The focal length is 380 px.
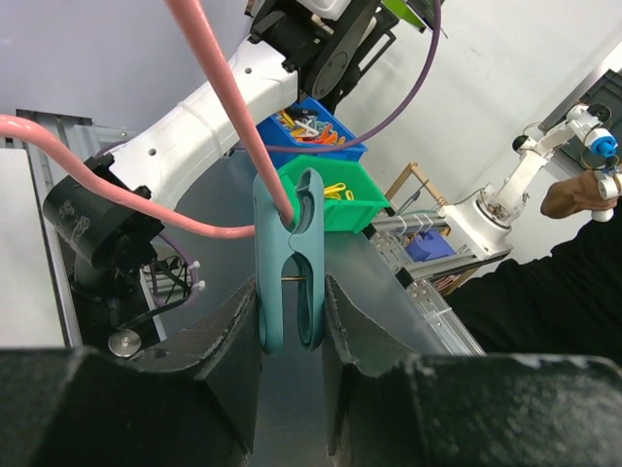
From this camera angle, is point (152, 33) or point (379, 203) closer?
point (152, 33)

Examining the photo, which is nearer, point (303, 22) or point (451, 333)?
point (303, 22)

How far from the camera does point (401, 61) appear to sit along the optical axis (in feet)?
7.717

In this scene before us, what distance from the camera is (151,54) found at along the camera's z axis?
0.554 meters

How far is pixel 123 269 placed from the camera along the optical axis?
13.71 inches

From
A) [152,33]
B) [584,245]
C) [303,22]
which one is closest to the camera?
[303,22]

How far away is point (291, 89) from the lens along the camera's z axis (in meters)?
0.378

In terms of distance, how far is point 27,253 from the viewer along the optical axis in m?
0.402

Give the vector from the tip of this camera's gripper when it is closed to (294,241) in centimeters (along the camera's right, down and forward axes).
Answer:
(0.0, -1.6, -2.2)

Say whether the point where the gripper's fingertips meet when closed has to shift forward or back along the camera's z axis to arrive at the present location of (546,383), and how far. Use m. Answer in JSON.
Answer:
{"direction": "back", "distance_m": 0.115}

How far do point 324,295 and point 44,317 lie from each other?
359 millimetres

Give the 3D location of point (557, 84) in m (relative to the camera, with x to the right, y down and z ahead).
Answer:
(1.161, -0.718, 1.765)

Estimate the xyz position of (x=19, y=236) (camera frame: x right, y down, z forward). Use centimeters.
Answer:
(-31.4, -0.1, 41.0)

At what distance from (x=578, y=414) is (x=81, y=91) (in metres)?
0.662

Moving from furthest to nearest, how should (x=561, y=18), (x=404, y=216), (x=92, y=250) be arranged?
(x=561, y=18) > (x=404, y=216) > (x=92, y=250)

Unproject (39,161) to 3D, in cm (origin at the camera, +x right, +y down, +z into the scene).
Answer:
(-35.1, -9.9, 49.1)

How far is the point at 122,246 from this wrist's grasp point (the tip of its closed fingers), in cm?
22.7

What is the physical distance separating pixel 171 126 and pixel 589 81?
6.454 ft

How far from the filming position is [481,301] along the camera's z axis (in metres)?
0.867

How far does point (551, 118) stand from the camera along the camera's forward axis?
69.67 inches

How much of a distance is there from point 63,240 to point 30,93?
9.47 inches

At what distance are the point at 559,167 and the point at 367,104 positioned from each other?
48.58 inches

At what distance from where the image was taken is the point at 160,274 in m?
0.464

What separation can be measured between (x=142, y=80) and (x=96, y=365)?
642mm

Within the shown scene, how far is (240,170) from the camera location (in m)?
0.686

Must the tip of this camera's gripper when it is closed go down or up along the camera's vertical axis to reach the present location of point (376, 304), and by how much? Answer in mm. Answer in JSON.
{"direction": "down", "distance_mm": 88}

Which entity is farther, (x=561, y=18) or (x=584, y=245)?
(x=561, y=18)
